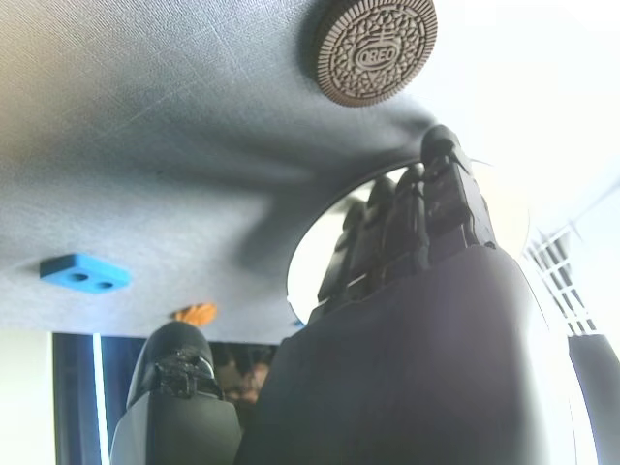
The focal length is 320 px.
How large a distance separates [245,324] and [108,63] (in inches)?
16.32

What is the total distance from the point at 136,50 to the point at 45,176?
0.07 meters

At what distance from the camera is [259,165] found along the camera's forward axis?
0.15 metres

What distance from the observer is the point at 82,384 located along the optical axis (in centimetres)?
48.5

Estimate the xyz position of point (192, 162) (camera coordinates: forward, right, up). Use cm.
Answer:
(13.9, -6.1, 3.7)

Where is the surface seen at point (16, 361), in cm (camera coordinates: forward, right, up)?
(43.8, -44.6, -16.2)

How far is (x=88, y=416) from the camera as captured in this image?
0.47 meters

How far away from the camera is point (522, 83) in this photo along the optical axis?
16.7cm

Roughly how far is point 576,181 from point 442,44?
0.33 metres

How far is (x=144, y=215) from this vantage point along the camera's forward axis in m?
0.16

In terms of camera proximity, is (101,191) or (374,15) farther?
(101,191)

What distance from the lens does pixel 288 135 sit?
0.469 ft

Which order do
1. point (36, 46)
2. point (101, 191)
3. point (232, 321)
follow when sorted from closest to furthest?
point (36, 46) → point (101, 191) → point (232, 321)

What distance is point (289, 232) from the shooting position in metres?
0.23

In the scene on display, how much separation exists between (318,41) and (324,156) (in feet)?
0.21

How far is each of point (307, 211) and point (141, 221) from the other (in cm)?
9.6

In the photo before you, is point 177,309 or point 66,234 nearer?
point 66,234

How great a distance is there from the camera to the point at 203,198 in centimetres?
16.5

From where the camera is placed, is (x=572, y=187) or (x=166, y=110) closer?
(x=166, y=110)

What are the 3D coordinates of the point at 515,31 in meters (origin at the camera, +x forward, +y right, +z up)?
(0.132, 0.077, 0.091)

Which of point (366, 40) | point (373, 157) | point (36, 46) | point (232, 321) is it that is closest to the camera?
point (36, 46)

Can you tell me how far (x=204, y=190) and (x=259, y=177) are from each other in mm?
27

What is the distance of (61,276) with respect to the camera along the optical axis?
0.573 feet
